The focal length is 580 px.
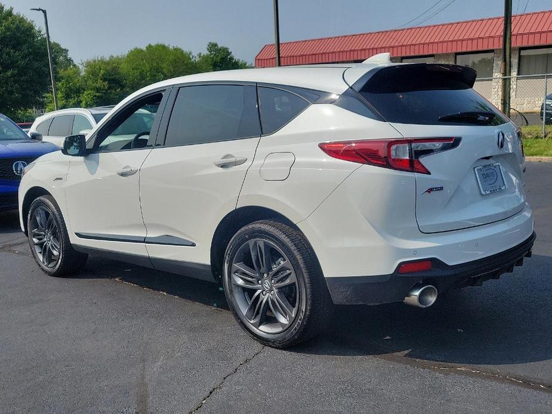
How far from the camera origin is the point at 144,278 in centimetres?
538

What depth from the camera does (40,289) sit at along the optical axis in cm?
513

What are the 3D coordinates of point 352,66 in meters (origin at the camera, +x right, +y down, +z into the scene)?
(0.49, -0.90, 3.71)

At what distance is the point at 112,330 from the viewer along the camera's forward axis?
4.07 m

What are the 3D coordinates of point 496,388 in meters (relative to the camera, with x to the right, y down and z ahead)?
(1.14, 0.94, 3.01)

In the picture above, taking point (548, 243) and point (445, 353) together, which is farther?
point (548, 243)

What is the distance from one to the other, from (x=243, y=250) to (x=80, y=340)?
1.29 meters

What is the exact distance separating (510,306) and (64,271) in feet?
12.7

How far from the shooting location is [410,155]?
10.1 feet

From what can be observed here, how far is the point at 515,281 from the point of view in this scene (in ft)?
15.6

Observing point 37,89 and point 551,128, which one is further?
point 37,89

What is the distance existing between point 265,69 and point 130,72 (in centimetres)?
8011

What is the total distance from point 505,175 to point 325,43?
105 ft

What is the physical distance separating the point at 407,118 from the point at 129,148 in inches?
92.0

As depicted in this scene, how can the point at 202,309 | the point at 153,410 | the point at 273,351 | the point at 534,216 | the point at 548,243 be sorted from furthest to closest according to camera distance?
the point at 534,216, the point at 548,243, the point at 202,309, the point at 273,351, the point at 153,410

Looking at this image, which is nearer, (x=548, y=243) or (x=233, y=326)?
(x=233, y=326)

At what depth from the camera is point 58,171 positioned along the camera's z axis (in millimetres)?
5234

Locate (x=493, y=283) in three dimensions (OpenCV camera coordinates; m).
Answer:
(1.77, 0.62, 4.72)

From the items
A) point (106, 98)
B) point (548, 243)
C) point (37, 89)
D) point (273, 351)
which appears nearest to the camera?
point (273, 351)

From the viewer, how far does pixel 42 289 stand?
202 inches

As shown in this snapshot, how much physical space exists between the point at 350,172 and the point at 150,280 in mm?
2814

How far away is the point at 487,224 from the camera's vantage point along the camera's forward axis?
11.0 ft

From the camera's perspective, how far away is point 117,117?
191 inches
